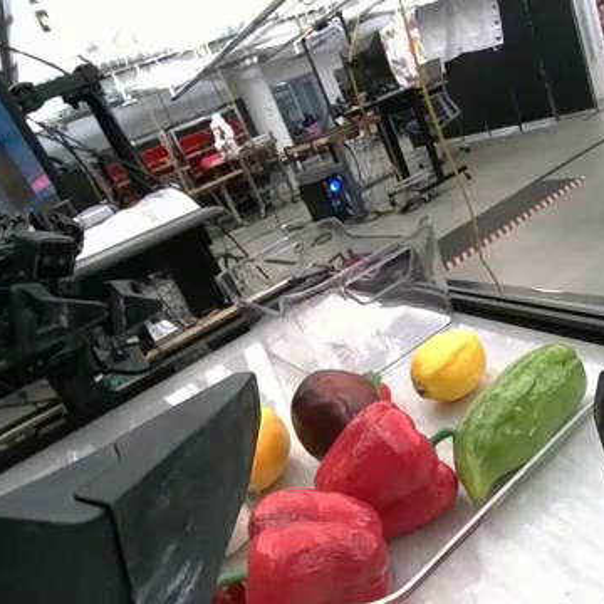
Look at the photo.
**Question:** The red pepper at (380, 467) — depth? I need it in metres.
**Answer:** 0.306 metres

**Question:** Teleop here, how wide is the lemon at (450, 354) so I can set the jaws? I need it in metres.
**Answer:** 0.059 metres

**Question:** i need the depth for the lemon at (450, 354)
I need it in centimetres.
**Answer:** 41.3 centimetres

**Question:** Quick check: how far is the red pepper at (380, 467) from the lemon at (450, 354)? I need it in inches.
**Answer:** 5.2 inches

